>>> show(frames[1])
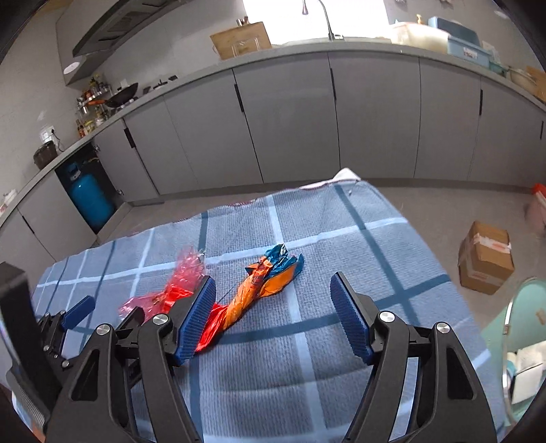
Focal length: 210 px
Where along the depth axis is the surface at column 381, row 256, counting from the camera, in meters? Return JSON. {"estimate_m": 0.210}
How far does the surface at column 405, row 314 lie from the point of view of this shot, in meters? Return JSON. {"estimate_m": 0.155}
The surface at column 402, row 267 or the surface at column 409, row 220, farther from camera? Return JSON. {"estimate": "surface at column 409, row 220"}
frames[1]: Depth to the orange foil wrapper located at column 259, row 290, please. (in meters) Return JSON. {"estimate_m": 0.199}
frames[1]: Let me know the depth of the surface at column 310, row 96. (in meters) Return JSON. {"estimate_m": 0.799}
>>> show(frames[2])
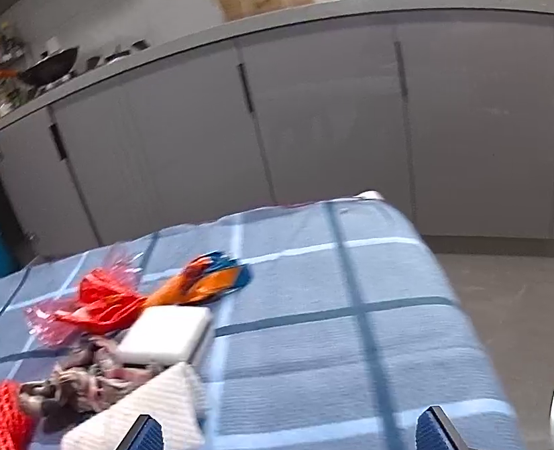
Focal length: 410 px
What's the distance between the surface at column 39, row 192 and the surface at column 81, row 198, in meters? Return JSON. {"estimate_m": 0.260}
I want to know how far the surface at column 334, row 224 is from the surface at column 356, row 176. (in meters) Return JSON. {"estimate_m": 0.787}
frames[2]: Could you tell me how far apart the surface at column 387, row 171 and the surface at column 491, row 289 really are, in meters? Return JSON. {"estimate_m": 0.441}
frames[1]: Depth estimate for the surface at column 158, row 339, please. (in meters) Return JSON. {"estimate_m": 0.062}
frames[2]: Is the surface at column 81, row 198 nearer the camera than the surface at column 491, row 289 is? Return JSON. {"estimate": false}
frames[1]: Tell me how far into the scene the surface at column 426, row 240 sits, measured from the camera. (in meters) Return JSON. {"estimate_m": 0.751}
